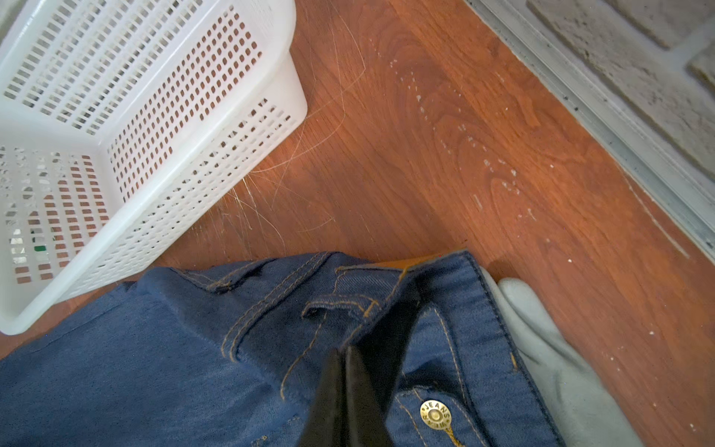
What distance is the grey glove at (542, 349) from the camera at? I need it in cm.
16.1
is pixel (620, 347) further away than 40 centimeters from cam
No
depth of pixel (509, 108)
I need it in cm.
19.2
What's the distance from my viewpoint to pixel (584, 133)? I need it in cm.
17.5
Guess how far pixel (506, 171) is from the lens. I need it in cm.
18.9
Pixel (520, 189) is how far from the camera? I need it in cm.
18.5
